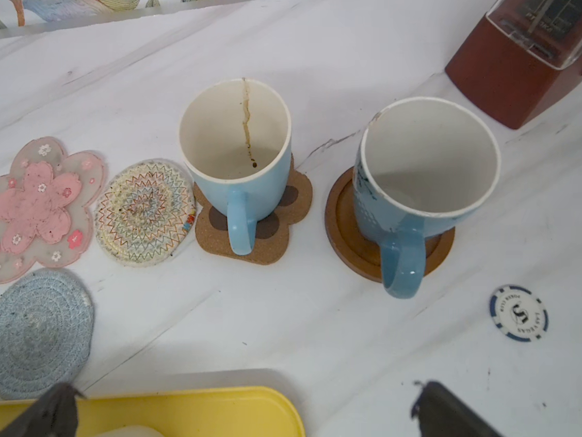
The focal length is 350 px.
Which way should I jog the tool to line it up with the light blue cup at pixel column 422, row 125, left or right? Reply in plain English.
Answer: To line up with the light blue cup at pixel column 422, row 125, the gripper must shift right.
How far does the arm still need to advance before the fingertips are even with the poker chip at pixel column 519, row 314 (millimeters)? No need to be exact. Reply in plain English.
Answer: For the fingertips to be even with the poker chip at pixel column 519, row 314, the arm must advance 144 mm.
how far is the light blue cup at pixel column 422, row 125 in front of gripper along the direction its pointing
Measure in millimeters. No need to be exact. Reply in plain English.
Answer: The forward distance from the fingertips along the tool axis to the light blue cup at pixel column 422, row 125 is 180 mm.
